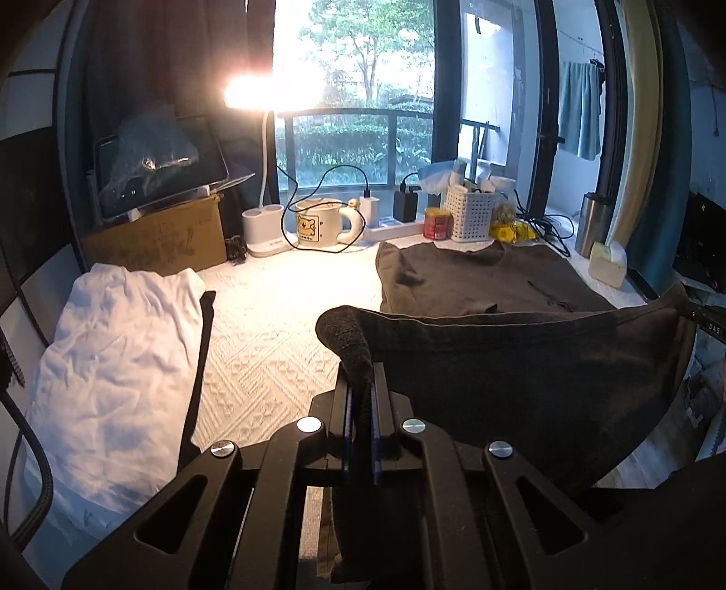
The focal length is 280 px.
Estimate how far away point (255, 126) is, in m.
0.444
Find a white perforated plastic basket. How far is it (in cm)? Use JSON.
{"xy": [472, 209], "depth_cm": 53.4}
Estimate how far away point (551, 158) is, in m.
0.631
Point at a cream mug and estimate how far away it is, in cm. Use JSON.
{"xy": [318, 218], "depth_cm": 50.6}
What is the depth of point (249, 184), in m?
0.496
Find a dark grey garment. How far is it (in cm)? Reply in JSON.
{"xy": [427, 281], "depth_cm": 42.6}
